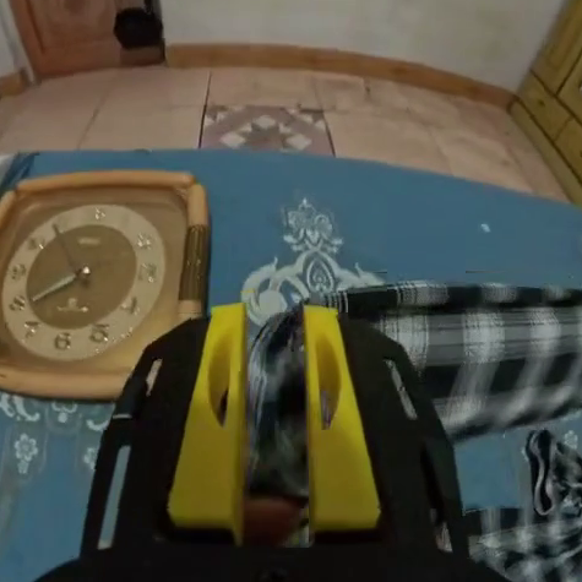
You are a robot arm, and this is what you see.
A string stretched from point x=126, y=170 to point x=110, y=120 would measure 1.62m.
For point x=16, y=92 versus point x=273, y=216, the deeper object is point x=16, y=92.
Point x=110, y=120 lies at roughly 1.80m from the camera.
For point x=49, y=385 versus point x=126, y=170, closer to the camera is point x=49, y=385.
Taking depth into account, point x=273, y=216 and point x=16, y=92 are 2.96m apart.
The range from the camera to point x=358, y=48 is 2.27m.
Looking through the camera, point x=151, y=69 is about 2.16m away.
